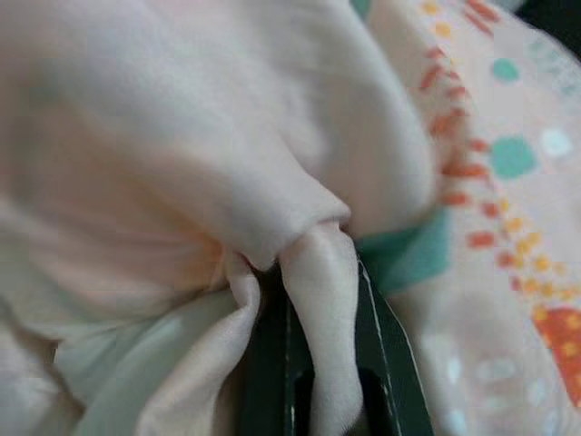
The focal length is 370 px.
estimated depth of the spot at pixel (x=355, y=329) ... 7.0 cm
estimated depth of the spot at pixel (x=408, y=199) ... 8.4 cm
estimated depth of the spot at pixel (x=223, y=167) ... 6.9 cm
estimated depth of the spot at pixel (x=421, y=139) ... 8.5 cm
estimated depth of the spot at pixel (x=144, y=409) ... 6.5 cm
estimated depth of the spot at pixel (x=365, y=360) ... 6.6 cm
